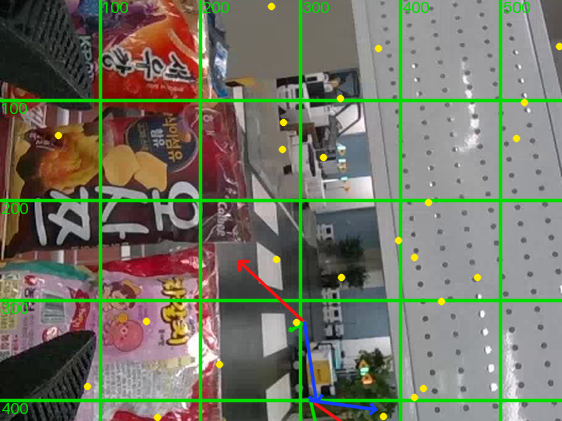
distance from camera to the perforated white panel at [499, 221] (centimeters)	47
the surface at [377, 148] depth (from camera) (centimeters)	49
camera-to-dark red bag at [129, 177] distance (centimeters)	45
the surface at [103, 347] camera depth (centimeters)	39
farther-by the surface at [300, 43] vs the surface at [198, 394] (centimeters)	190
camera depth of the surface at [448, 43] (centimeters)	51
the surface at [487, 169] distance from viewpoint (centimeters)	48
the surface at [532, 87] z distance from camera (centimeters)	50
